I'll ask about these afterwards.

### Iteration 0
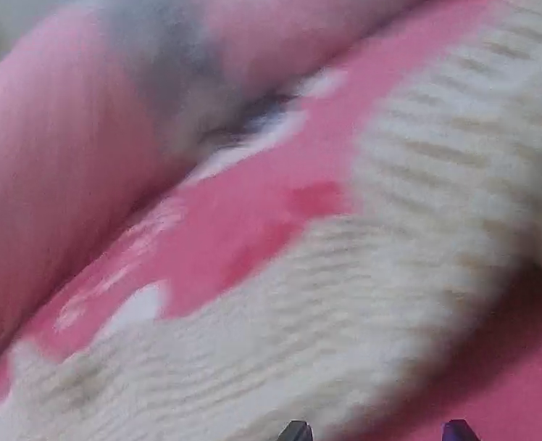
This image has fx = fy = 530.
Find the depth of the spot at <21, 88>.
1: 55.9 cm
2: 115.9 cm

1: 55.9 cm


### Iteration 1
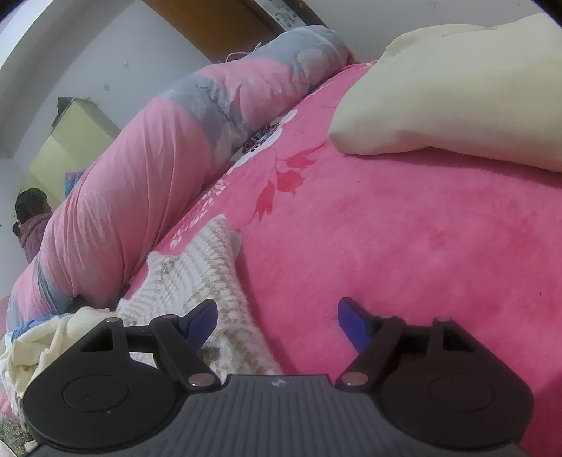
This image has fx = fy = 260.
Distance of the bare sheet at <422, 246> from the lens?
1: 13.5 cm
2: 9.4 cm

1: 13.5 cm

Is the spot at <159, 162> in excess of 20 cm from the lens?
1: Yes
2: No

1: Yes


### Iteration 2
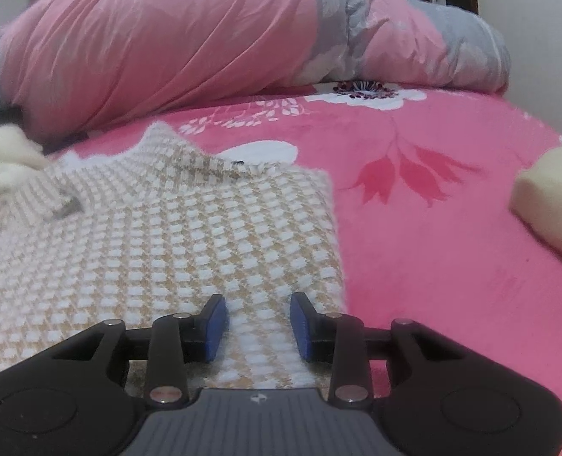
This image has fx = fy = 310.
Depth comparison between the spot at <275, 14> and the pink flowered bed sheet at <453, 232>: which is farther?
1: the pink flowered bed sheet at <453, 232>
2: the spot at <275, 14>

2: the spot at <275, 14>

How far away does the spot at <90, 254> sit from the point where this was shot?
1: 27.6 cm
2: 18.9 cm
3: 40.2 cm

2: 18.9 cm

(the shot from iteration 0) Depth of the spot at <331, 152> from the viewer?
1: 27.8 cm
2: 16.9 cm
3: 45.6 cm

3: 45.6 cm

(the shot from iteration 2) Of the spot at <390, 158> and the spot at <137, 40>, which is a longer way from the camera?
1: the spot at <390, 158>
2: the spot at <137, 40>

2: the spot at <137, 40>

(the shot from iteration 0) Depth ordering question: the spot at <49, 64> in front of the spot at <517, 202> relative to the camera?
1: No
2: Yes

1: No

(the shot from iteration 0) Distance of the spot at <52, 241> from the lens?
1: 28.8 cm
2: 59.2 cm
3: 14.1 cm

2: 59.2 cm

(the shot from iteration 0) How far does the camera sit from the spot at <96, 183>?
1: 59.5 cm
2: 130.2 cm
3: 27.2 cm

1: 59.5 cm

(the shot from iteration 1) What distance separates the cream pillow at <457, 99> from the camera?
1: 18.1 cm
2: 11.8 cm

2: 11.8 cm

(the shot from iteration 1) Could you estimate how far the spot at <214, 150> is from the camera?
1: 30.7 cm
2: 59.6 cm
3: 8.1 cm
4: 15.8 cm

2: 59.6 cm

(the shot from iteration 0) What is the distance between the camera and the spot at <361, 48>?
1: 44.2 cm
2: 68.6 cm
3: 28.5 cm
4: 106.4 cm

2: 68.6 cm

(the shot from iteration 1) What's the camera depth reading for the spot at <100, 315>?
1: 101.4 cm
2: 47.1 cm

2: 47.1 cm

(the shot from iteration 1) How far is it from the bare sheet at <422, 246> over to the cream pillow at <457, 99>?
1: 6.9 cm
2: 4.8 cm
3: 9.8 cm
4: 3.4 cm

3: 9.8 cm

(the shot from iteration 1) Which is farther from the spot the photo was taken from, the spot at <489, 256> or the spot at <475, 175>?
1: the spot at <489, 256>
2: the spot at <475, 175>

2: the spot at <475, 175>

